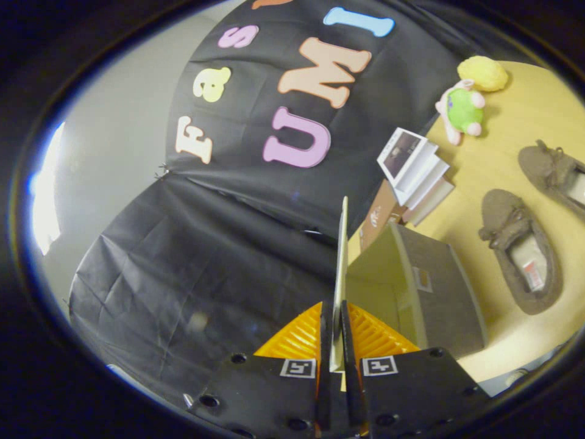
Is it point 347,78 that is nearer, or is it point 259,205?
point 347,78

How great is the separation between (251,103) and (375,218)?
809 millimetres

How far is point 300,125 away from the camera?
0.81 m

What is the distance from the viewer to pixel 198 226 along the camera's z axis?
932 millimetres

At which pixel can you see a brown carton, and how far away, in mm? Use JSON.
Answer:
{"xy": [379, 216], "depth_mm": 588}

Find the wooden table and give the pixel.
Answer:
[548, 103]

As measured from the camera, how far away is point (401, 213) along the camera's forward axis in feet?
1.64

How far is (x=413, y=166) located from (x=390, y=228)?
0.26 metres

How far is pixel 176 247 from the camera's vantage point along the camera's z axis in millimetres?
813

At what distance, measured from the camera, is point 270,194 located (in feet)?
3.57

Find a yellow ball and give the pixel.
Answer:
[483, 73]

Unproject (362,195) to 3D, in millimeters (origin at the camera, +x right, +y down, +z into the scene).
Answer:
(345, -142, 953)

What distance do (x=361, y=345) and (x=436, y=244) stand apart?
0.32m

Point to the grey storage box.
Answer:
[439,286]

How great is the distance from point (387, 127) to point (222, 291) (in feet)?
3.42

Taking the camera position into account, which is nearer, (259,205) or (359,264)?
(359,264)

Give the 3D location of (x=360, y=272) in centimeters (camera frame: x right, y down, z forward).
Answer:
(14.8, 13.5, 41.1)

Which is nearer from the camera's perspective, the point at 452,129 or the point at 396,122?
the point at 452,129

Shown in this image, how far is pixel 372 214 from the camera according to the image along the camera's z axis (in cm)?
66.4

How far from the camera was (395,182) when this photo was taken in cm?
47.4

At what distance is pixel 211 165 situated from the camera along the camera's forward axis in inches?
41.91
